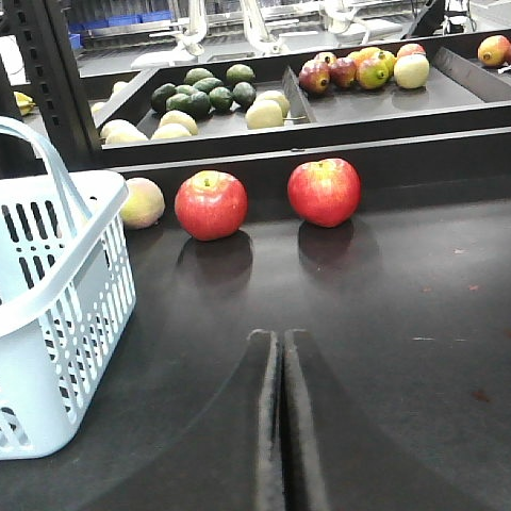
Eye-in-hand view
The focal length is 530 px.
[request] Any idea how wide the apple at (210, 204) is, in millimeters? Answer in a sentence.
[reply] It measures about 96 mm.
